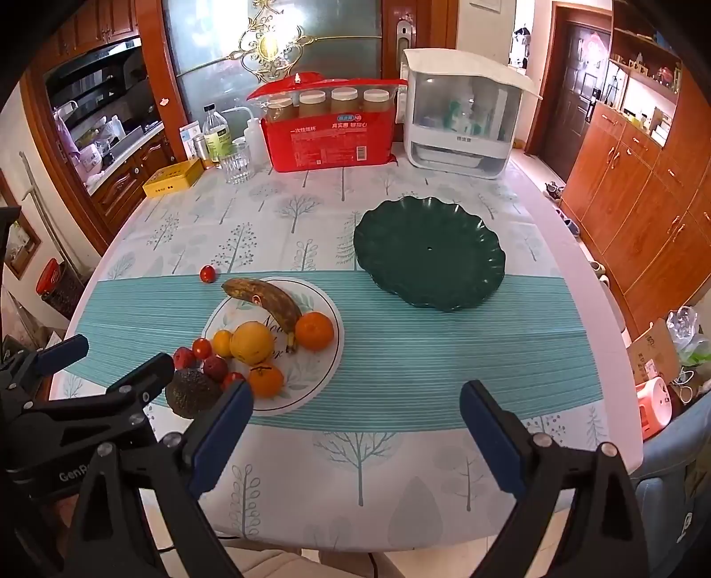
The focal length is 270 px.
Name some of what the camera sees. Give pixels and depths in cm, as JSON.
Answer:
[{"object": "dark green scalloped dish", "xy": [429, 254], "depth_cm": 40.8}]

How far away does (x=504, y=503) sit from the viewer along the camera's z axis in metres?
0.21

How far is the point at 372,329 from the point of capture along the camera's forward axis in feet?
1.14

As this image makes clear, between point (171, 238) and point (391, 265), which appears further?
point (171, 238)

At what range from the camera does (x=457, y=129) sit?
1.550ft

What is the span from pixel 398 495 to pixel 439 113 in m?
0.67

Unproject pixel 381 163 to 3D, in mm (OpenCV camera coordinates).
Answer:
(60, -342, 589)

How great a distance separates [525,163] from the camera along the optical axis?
217.7cm

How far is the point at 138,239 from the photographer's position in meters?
0.49

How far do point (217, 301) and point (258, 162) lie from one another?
44.2 centimetres

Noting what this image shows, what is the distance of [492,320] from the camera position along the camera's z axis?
0.35 meters

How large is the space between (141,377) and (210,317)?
28.2 centimetres

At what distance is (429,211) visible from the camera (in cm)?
45.1

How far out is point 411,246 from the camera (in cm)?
41.7

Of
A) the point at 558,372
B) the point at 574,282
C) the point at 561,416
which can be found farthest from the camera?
the point at 574,282

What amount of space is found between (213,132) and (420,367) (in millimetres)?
752

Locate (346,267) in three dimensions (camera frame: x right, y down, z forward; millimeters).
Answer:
(-15, -57, 409)

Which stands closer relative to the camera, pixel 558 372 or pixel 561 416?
pixel 561 416
